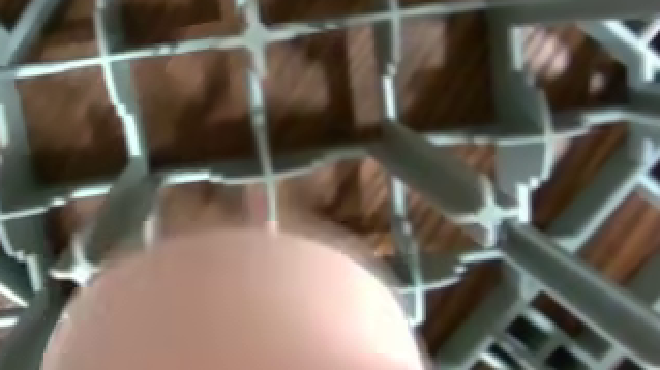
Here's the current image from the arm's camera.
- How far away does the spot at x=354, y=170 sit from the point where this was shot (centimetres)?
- 20.7 centimetres from the camera.
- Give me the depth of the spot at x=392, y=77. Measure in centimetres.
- The spot at x=392, y=77 sits about 19.9 centimetres away.
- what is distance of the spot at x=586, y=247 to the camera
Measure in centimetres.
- About 22.2 centimetres.
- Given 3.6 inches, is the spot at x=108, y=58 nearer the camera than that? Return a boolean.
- False
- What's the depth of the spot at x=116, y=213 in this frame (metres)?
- Maybe 0.168 metres.
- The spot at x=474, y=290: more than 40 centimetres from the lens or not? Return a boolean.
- False
